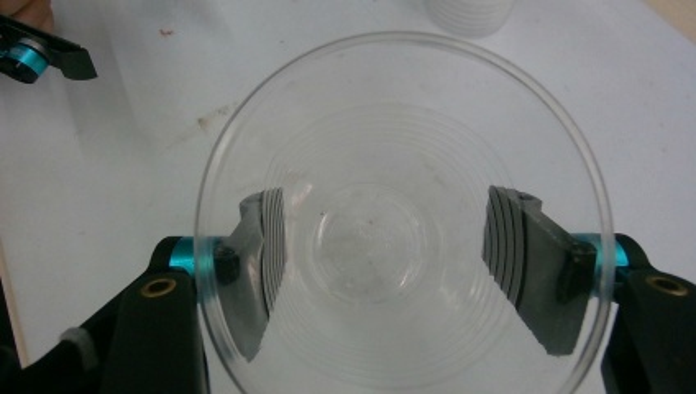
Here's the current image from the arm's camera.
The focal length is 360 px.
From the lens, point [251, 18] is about 11.3 inches away.
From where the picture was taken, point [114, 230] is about 8.8 inches away.
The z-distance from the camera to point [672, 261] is 8.5 inches.
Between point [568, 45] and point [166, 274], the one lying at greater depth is point [568, 45].
